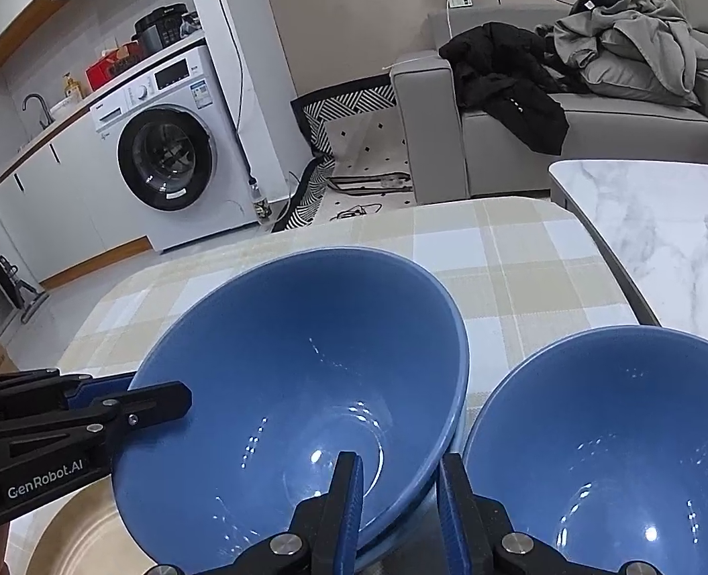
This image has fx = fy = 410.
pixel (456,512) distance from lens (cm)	8.1
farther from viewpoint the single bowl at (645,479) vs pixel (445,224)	pixel (445,224)
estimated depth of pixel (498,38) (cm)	131.3
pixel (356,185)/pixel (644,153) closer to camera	pixel (644,153)
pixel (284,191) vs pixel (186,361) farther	pixel (284,191)
